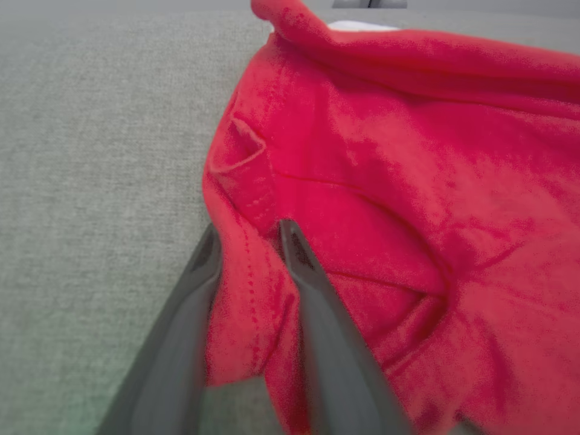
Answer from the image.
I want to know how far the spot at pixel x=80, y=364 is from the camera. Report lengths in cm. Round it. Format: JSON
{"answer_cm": 8}
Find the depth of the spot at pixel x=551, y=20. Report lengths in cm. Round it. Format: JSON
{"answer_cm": 19}
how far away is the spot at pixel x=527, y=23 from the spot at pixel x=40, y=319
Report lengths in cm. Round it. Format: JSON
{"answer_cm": 28}
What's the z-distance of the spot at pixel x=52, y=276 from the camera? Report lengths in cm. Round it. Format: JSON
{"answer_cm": 9}
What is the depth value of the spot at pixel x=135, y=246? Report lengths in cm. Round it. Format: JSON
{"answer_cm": 9}
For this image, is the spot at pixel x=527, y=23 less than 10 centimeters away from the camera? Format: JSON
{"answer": false}
